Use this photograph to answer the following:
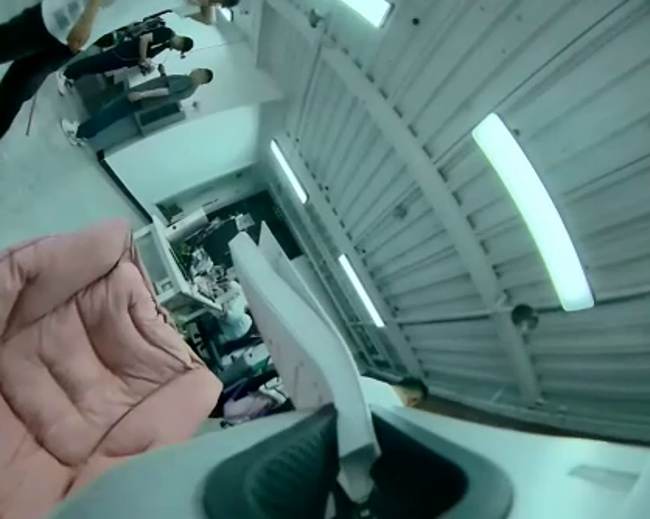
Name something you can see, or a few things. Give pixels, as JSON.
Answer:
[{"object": "thin white strip", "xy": [300, 333]}]

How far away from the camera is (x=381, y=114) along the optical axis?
1.882 m

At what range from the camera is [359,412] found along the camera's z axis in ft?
0.300

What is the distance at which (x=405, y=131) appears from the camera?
184.3cm

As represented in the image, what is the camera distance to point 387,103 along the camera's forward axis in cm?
189.0
